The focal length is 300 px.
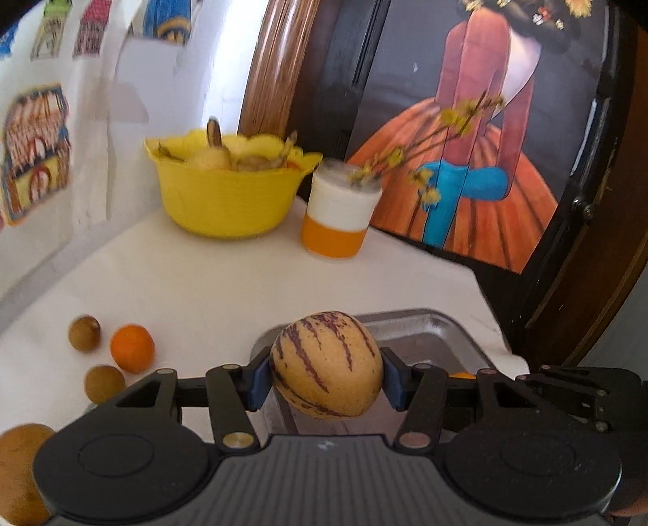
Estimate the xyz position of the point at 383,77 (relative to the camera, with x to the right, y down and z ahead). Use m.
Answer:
(0.121, -0.432, 0.522)

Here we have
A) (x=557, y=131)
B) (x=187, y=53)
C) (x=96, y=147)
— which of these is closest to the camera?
(x=96, y=147)

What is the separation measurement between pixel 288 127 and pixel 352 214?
0.711 feet

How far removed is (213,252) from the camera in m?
0.312

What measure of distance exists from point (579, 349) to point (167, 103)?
1.007m

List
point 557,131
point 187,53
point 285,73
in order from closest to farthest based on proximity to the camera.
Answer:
1. point 187,53
2. point 285,73
3. point 557,131

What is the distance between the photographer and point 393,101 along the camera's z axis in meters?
0.551

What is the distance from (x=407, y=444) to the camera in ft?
0.186

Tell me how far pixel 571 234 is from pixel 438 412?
92.8cm

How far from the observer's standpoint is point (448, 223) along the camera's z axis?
27.49 inches

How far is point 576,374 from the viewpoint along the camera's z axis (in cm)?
14.8

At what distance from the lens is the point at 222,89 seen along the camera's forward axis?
0.380 m

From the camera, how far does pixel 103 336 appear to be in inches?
7.17

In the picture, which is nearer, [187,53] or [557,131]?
[187,53]

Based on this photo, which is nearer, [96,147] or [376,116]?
[96,147]

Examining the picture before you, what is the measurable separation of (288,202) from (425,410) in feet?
1.027

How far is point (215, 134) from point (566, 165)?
823mm

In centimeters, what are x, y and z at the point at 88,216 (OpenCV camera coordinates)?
(-24.2, -6.5, 22.9)

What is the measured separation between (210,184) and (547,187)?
79.3 cm

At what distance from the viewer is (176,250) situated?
296 mm

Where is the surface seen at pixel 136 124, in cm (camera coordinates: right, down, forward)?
(-21.8, -17.9, 25.8)

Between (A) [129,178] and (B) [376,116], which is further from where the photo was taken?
(B) [376,116]

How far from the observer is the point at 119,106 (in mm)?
217
